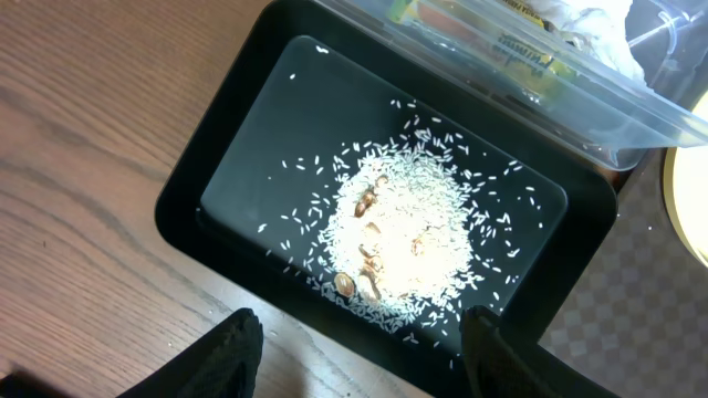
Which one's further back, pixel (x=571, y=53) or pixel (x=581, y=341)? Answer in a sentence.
Between pixel (x=571, y=53) and pixel (x=581, y=341), the one lying at greater depth is pixel (x=581, y=341).

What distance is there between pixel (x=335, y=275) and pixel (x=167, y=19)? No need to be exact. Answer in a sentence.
Measured in 3D, the distance from pixel (x=335, y=275) to pixel (x=167, y=19) is 9 inches.

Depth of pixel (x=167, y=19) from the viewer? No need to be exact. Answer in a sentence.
From where the picture was taken, pixel (x=167, y=19) is about 11 inches away.

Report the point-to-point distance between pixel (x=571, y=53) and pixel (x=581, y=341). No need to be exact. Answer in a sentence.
The actual distance between pixel (x=571, y=53) and pixel (x=581, y=341) is close to 9 inches.

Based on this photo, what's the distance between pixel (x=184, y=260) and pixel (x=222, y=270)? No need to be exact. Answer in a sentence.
The vector from pixel (x=184, y=260) to pixel (x=222, y=270) has a length of 2 inches.

